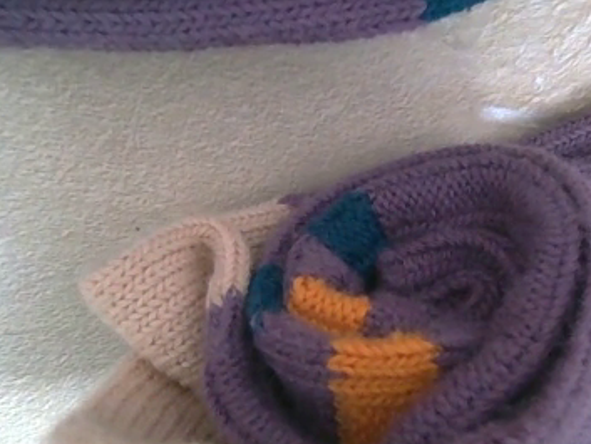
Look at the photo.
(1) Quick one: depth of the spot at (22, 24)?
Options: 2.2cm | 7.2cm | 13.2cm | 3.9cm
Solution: 7.2cm
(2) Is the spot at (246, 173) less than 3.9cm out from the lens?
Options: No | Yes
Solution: No
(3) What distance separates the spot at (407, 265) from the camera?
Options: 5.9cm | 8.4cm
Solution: 8.4cm
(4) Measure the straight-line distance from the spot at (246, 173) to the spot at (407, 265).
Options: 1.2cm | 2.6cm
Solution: 2.6cm
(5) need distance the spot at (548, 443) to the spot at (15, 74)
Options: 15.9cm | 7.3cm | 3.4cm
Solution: 7.3cm
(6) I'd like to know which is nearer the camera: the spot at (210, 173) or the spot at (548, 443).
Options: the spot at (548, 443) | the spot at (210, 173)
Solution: the spot at (548, 443)
